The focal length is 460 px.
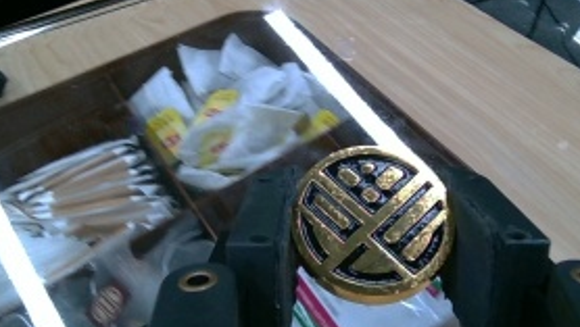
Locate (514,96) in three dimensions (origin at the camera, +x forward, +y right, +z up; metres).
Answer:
(0.350, 0.180, 0.054)

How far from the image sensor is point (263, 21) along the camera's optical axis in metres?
0.34

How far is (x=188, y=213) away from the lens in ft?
0.80

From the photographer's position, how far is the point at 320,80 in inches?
12.01

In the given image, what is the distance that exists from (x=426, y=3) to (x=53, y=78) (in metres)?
0.35

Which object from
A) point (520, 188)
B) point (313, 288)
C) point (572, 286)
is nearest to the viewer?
point (572, 286)

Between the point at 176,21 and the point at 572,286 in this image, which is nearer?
the point at 572,286

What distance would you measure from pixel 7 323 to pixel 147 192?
0.09 m

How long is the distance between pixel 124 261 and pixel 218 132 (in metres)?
0.09

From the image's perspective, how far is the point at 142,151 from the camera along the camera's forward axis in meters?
0.29

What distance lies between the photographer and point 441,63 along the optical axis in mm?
380

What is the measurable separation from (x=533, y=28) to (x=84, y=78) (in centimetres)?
150.1

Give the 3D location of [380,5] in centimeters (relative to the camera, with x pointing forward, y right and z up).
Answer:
(43.8, 8.9, 15.5)

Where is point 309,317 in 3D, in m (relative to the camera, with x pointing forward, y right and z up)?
(0.207, 0.010, -0.071)

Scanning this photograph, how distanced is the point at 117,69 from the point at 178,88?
0.131ft

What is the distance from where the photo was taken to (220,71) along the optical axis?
1.054 ft

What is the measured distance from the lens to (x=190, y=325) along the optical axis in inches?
2.33

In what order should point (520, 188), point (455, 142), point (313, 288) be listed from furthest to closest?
point (455, 142)
point (520, 188)
point (313, 288)

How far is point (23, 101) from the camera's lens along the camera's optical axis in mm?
288

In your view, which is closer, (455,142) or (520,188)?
(520,188)

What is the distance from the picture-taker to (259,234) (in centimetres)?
7.5

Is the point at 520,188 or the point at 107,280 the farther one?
the point at 520,188

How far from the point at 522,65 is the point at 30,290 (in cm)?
38.2
